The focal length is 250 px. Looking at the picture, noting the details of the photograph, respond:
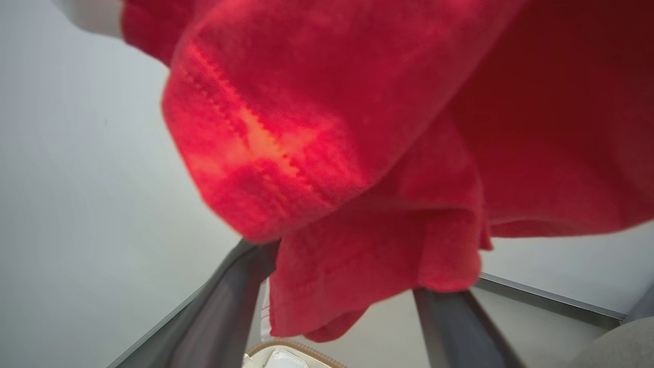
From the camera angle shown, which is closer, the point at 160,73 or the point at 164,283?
the point at 160,73

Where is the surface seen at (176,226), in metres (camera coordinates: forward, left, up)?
(0.564, 0.342, -0.097)

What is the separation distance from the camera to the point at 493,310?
0.62 meters

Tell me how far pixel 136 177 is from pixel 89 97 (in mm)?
156

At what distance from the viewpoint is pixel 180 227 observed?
0.57 metres

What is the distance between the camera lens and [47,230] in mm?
371

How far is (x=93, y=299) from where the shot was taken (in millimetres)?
448

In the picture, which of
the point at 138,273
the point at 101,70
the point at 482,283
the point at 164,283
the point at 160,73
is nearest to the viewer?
the point at 101,70

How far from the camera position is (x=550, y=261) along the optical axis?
1.749 feet

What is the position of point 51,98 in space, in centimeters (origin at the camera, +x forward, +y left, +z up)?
(32.0, 37.5, 11.7)

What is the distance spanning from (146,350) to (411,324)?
62.1 cm

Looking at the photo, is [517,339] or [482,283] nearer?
[517,339]

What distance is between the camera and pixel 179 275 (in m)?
0.60

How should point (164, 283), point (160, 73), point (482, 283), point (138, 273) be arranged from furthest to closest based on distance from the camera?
point (482, 283)
point (164, 283)
point (138, 273)
point (160, 73)

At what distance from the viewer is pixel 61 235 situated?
0.39 metres

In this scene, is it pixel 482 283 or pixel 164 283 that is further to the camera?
pixel 482 283

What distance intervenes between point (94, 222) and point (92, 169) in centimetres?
9.5

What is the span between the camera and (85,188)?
1.328 ft

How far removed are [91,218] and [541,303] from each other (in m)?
0.98

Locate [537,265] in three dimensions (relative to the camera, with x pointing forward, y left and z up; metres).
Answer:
(0.552, -0.479, -0.186)

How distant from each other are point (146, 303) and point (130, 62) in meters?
0.49

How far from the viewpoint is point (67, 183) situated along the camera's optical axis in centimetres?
38.2

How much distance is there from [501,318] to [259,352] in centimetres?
57.5
